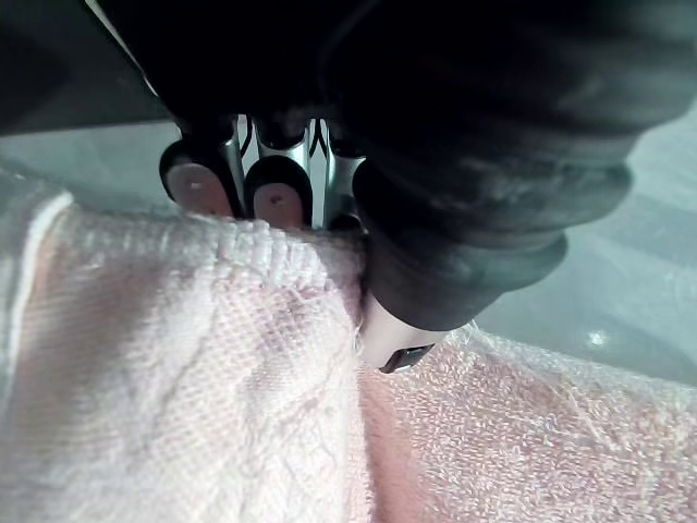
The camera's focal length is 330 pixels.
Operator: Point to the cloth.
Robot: 163,381
